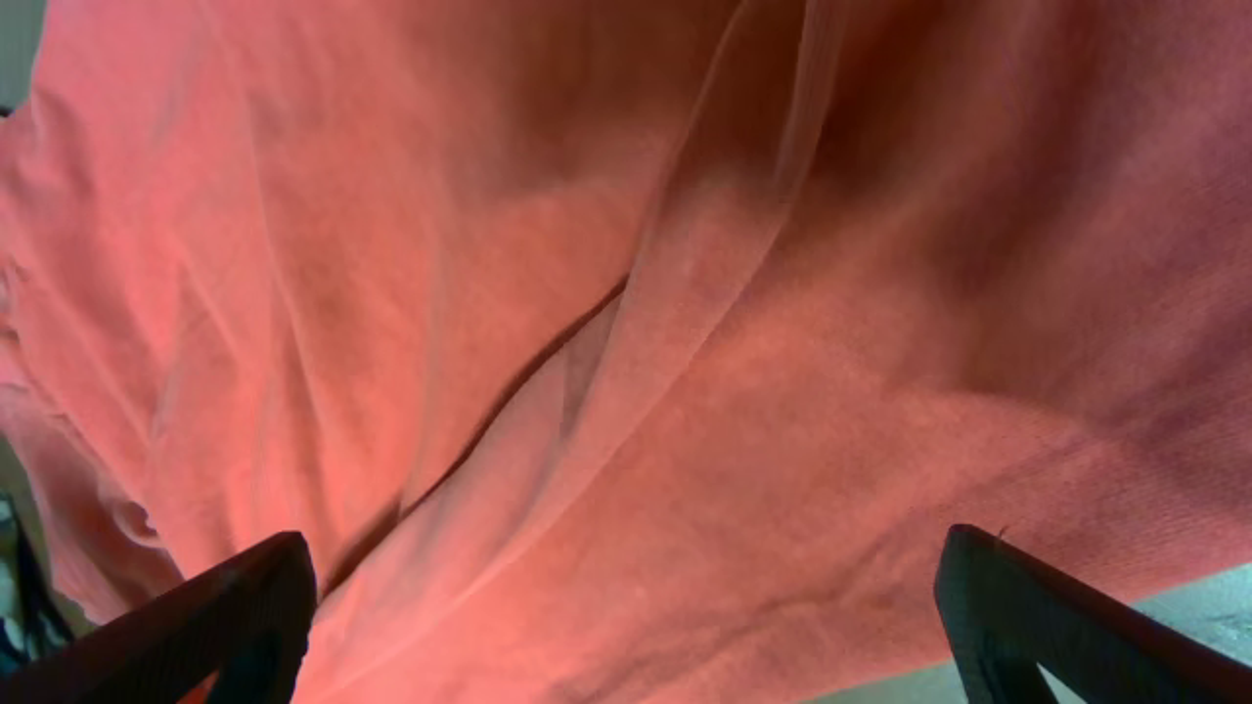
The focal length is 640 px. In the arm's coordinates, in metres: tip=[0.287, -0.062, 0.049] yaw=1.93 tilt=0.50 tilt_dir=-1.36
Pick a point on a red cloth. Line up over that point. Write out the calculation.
Red cloth: pixel (623, 487)
Spot straight below the gripper: (747, 421)
Offset right in the image: about -0.033 m
Offset up in the image: about -0.027 m
Image right, in the arm's axes = (cos(yaw), sin(yaw)) = (cos(1.93), sin(1.93)) = (-0.352, 0.936)
Image up, in the arm's axes = (-sin(yaw), cos(yaw)) = (-0.936, -0.352)
Move = offset right * image right + offset up * image up = -0.033 * (-0.352, 0.936) + (-0.027) * (-0.936, -0.352) = (0.037, -0.021) m
Goal = tip + move = (0.287, -0.062) + (0.037, -0.021) = (0.324, -0.083) m
Distance to move = sqrt(0.037^2 + (-0.021)^2) = 0.043 m
Already lined up (within 0.02 m)? 0.043 >= 0.02, so no
